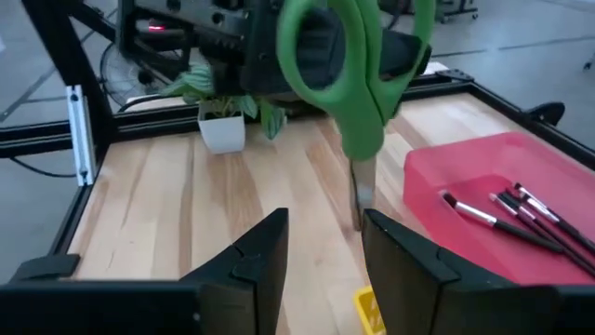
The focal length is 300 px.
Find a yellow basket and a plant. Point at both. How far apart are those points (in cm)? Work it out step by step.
Yellow basket: pixel (364, 299), depth ≈ 24.9 cm
Plant: pixel (192, 87), depth ≈ 42.0 cm
Difference in the image plane ≈ 29.8 cm
Depth difference = 42.0 - 24.9 = 17.1 cm
Straight-line distance = √(difference in the image plane² + depth difference²) = √(29.8² + 17.1²) = 34.4 cm
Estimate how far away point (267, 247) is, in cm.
7.4
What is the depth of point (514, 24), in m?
4.017
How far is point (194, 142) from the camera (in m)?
0.527
